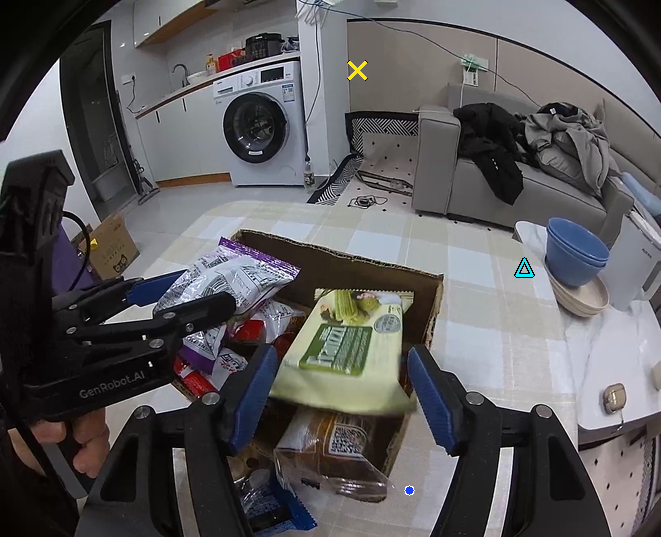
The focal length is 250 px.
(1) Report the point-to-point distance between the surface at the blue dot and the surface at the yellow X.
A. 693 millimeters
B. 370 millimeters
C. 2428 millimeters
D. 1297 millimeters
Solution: C. 2428 millimeters
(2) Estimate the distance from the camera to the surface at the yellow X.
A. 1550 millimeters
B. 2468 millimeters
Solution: A. 1550 millimeters
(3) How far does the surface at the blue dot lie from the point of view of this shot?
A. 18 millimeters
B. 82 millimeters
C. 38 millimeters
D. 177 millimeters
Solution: D. 177 millimeters
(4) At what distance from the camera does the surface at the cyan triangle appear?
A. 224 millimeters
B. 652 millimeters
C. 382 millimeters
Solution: C. 382 millimeters
